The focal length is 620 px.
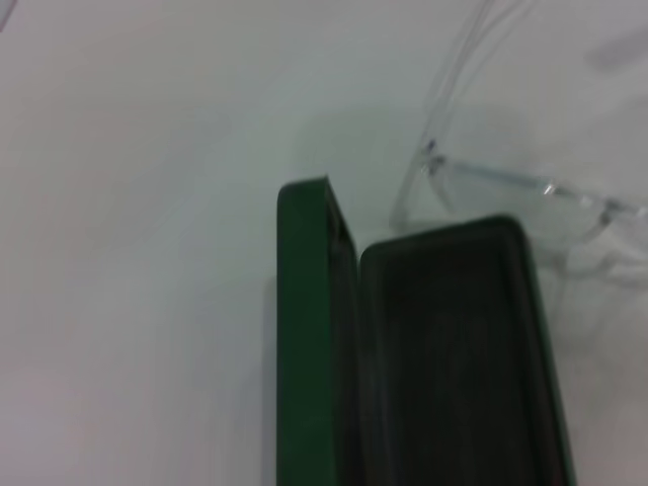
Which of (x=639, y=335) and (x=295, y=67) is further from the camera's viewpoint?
(x=295, y=67)

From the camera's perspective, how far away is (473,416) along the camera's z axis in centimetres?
22.3

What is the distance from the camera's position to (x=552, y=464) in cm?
21.0

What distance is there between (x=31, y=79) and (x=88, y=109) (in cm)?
4.8

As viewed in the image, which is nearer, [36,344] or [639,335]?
[639,335]

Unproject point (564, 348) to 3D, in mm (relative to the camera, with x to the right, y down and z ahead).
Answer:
(91, 38, 229)

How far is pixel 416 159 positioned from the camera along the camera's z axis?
276mm

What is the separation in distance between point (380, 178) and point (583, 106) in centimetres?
9.1

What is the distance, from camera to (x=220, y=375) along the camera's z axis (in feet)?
0.844

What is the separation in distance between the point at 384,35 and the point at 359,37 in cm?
1.2

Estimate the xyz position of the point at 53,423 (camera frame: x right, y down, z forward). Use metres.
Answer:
(-0.113, 0.076, 0.266)

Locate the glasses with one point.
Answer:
(506, 186)

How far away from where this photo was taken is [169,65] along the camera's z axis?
335 mm

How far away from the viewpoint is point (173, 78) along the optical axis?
0.330m

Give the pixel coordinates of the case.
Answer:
[456,354]

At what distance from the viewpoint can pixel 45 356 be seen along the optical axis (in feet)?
0.920

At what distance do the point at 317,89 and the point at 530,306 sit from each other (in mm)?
147

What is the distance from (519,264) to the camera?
0.784ft
